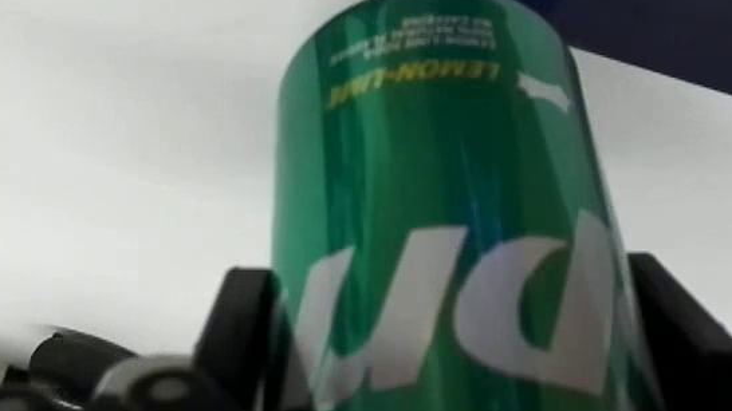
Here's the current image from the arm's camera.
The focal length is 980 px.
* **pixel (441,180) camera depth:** 0.14 metres
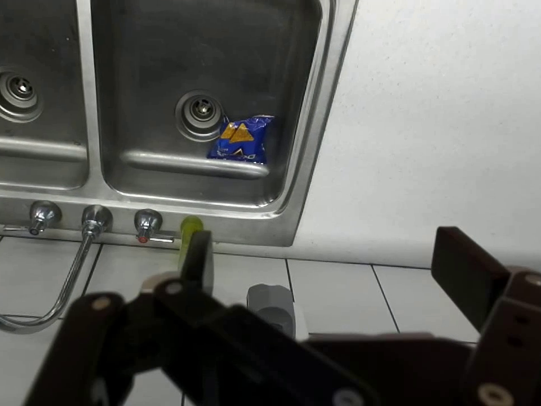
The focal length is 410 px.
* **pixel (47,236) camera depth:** 0.85 metres
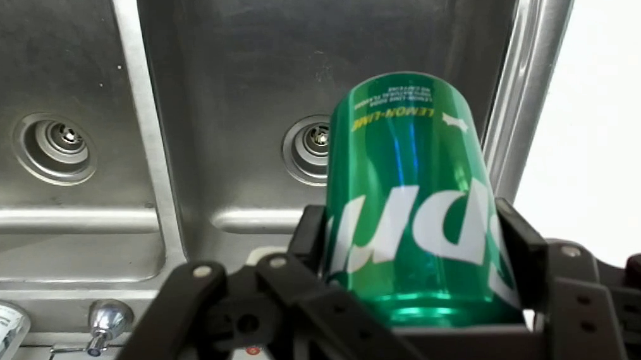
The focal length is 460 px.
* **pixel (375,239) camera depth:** 0.13 metres
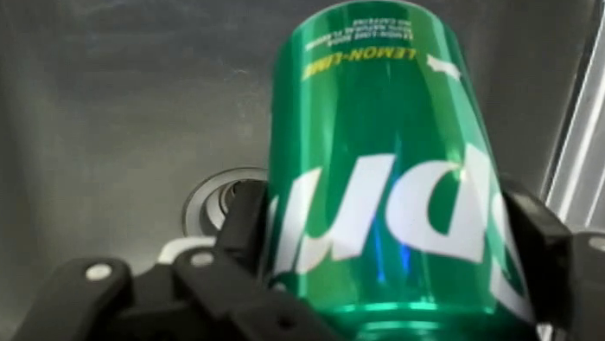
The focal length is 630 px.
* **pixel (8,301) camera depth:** 0.45 metres
